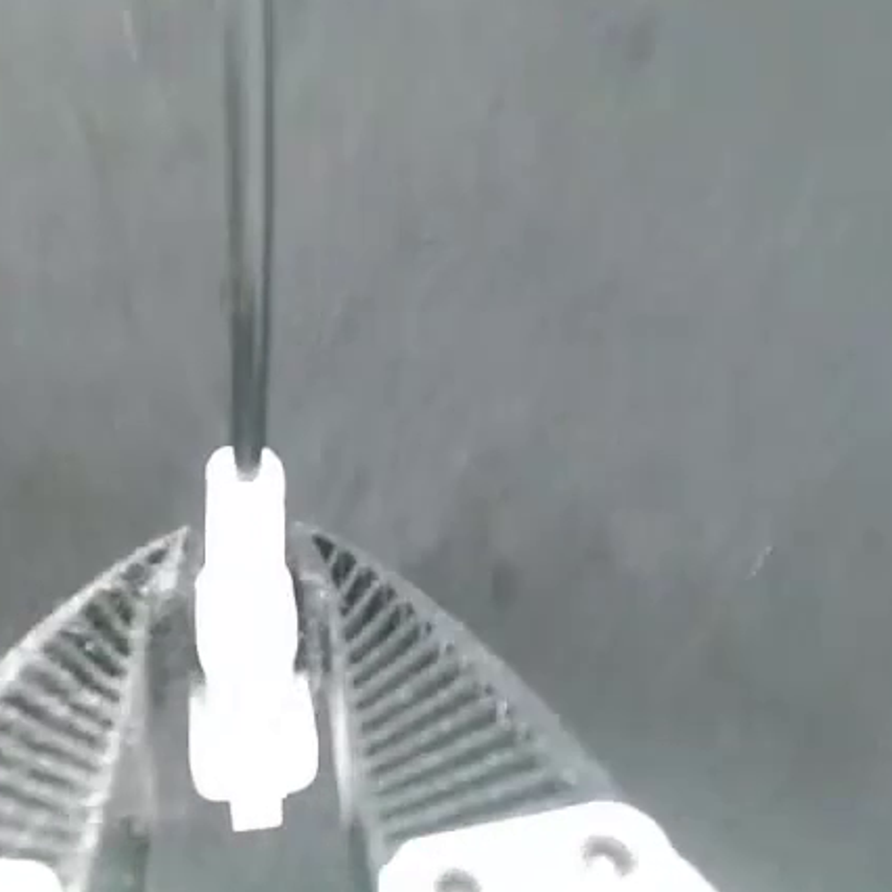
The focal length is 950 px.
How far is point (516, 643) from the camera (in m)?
0.193
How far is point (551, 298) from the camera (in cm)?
20.5
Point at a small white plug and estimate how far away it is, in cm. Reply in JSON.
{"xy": [241, 635], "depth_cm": 11.6}
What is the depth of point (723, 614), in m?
0.199
